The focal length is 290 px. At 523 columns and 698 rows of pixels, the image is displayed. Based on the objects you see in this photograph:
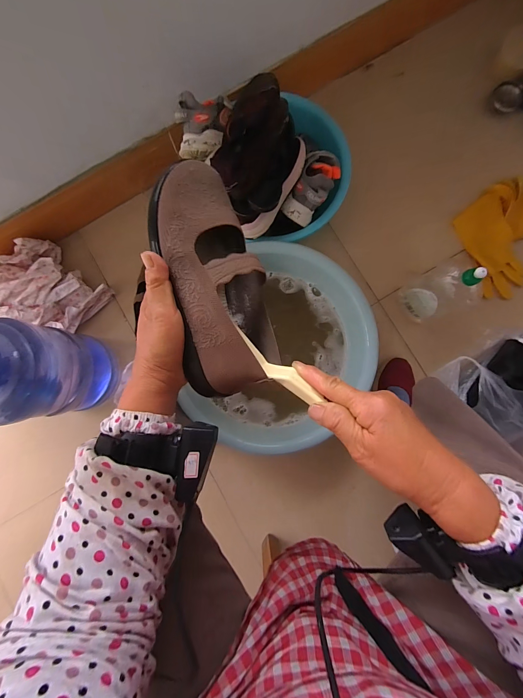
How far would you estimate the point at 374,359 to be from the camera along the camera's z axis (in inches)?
23.53

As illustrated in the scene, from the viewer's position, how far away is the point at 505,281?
760 millimetres

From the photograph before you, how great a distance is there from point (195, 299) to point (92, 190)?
0.77m

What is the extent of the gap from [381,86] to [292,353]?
0.87 meters

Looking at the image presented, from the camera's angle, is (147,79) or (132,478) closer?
(132,478)

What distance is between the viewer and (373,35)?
29.90 inches

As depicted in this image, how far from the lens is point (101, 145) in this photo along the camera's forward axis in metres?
0.70

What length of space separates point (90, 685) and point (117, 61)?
961 mm

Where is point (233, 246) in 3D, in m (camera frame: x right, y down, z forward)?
(-0.033, -0.118, 0.331)

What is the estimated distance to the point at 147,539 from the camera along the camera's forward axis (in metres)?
0.24

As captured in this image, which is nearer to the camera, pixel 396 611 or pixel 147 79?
pixel 396 611

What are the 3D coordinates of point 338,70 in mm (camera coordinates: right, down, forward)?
(210, -763, 790)

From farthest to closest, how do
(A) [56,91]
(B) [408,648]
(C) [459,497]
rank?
(A) [56,91] > (B) [408,648] > (C) [459,497]

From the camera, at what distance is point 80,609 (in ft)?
0.68

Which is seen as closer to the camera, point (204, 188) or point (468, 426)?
point (204, 188)

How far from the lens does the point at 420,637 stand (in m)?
0.31

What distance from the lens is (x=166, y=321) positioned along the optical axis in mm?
263

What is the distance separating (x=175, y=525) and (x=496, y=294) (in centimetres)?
91.3

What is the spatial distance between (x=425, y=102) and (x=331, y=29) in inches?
14.95

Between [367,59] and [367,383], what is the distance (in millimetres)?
911

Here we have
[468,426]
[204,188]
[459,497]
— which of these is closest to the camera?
[459,497]

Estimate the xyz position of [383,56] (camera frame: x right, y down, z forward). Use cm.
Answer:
(34.8, -83.4, 82.4)

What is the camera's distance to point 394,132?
0.94 meters
